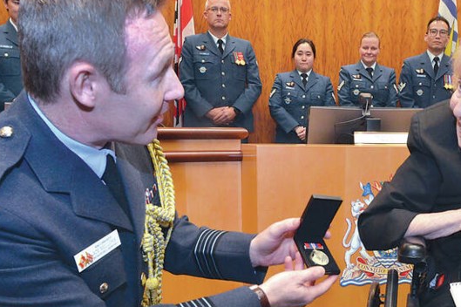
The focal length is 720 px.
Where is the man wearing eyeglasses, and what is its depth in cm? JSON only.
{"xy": [219, 72], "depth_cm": 376.0}
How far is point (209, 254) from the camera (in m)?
1.269
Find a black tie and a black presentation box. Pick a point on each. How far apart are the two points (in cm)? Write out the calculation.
Black tie: pixel (115, 183), depth: about 109.6 cm
Black presentation box: pixel (317, 232), depth: about 117.2 cm
Gap across the image: about 31.8 cm
Depth gap = 117.2 - 109.6 = 7.6 cm
Distance = sqrt(gap across the image^2 + depth gap^2) = sqrt(31.8^2 + 7.6^2) = 32.7 cm
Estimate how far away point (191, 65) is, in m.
3.720
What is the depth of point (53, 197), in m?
0.964
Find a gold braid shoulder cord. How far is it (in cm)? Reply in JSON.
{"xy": [157, 227], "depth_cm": 117.8}
